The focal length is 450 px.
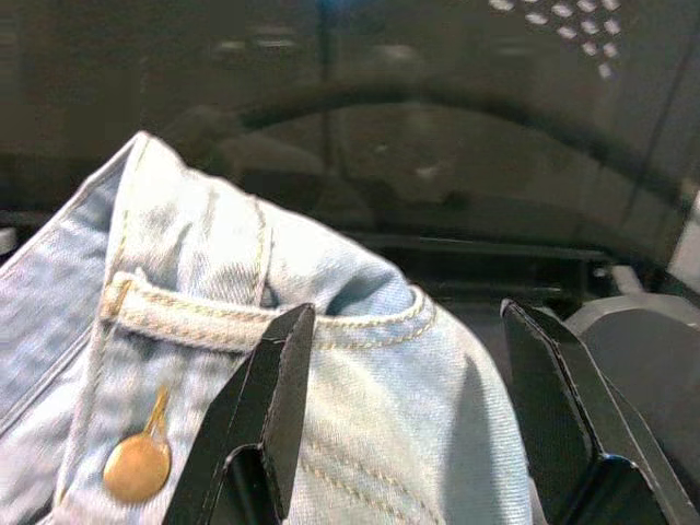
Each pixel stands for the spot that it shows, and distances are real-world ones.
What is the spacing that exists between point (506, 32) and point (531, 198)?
0.090m

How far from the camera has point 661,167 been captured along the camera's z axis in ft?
0.830

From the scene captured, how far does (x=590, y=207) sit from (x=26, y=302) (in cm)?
27.8

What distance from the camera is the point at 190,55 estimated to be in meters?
0.193

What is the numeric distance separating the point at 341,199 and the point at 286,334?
5.99 inches

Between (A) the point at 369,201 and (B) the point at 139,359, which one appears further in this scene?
(A) the point at 369,201

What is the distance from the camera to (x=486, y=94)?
22.3 centimetres

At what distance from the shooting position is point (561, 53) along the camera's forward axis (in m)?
0.217

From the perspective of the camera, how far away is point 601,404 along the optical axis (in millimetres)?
73

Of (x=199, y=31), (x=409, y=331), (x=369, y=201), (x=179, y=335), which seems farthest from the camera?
(x=369, y=201)

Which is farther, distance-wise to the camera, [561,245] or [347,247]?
[561,245]

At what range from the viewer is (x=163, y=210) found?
11.0 centimetres

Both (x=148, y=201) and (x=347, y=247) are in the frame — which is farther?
(x=347, y=247)

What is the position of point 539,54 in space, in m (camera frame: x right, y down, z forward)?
(0.090, -0.102, 0.217)

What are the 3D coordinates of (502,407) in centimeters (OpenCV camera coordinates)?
(4.1, 4.0, 12.3)

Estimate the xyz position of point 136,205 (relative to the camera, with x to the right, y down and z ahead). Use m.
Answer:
(-0.053, -0.014, 0.108)

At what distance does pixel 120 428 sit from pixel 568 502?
3.86 inches

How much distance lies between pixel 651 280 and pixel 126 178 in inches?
11.42

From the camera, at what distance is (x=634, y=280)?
0.880 ft

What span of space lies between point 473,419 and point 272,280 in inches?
2.59

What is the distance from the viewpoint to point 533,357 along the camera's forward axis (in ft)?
0.304

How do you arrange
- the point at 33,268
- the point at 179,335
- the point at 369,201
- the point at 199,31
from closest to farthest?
the point at 179,335
the point at 33,268
the point at 199,31
the point at 369,201

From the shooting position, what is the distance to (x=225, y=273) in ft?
0.362
